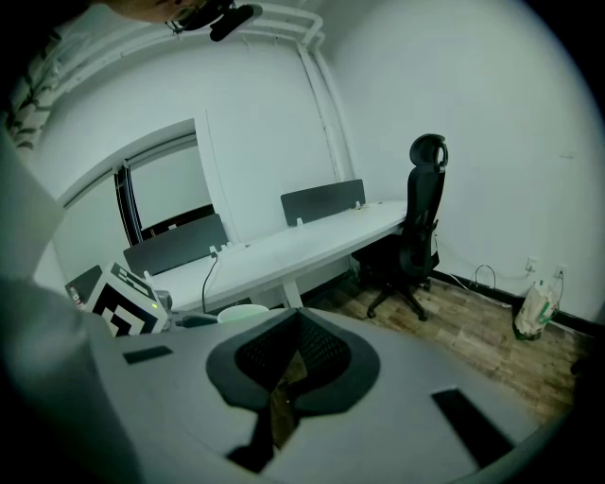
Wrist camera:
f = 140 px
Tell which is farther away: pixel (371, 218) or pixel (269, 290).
pixel (269, 290)
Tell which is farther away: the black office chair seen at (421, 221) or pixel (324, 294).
pixel (324, 294)
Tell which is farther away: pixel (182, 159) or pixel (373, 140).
pixel (373, 140)
